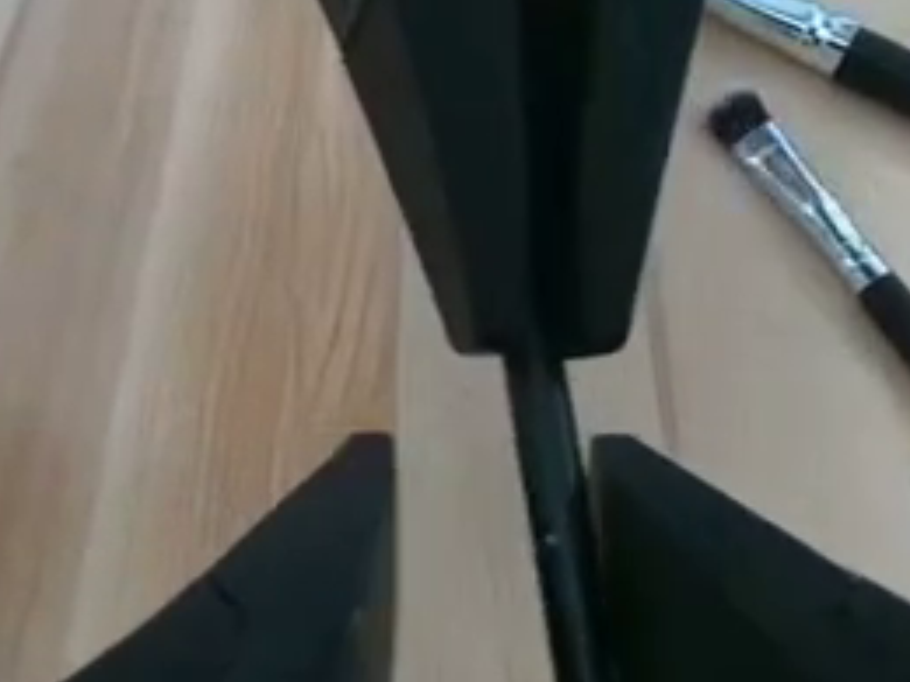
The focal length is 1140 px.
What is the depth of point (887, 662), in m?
0.064
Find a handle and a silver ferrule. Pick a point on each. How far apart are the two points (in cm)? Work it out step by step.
Handle: at (897, 75), depth ~ 23.9 cm
Silver ferrule: at (764, 155), depth ~ 22.8 cm
Offset across the image ~ 3.7 cm
Depth offset = 23.9 - 22.8 = 1.1 cm
Total distance = sqrt(offset across the image**2 + depth offset**2) = sqrt(3.7**2 + 1.1**2) = 3.9 cm
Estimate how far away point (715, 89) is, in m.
0.240
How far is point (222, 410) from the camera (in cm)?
17.7
